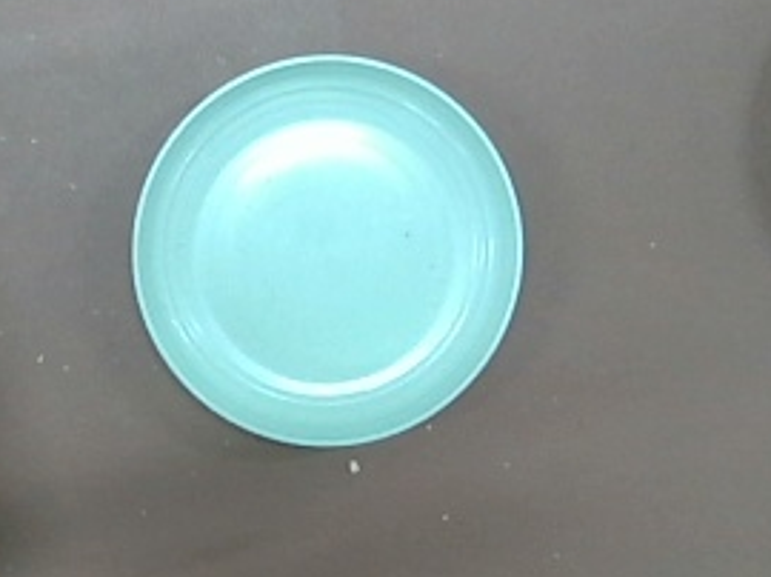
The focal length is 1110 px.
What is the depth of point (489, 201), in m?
0.568
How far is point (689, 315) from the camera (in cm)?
59.5
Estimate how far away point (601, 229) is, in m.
0.588
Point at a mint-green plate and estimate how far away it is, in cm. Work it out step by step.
Location: (326, 227)
Opposite edges: (328, 55), (328, 444)
Apparent size = 444 - 55 = 389 px
Real size: about 19.9 cm
Distance = focal length * real size / apparent size = 1110 * 19.9 / 389 = 56.8 cm
